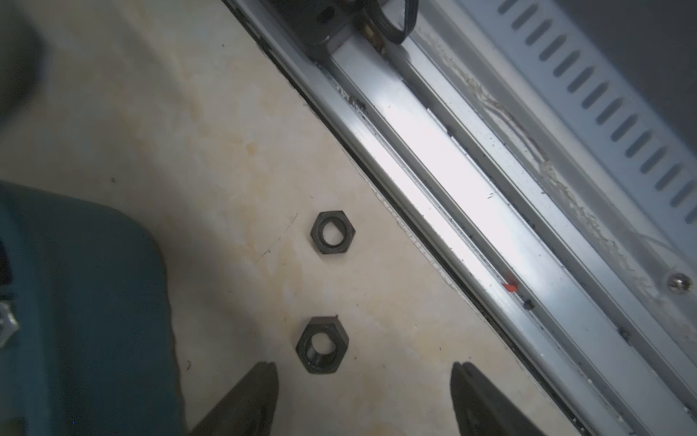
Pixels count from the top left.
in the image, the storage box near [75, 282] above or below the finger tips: above
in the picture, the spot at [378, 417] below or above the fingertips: below
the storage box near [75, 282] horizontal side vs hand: left
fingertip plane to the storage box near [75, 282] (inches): 0.2
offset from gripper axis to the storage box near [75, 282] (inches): left by 3.8 and up by 1.4
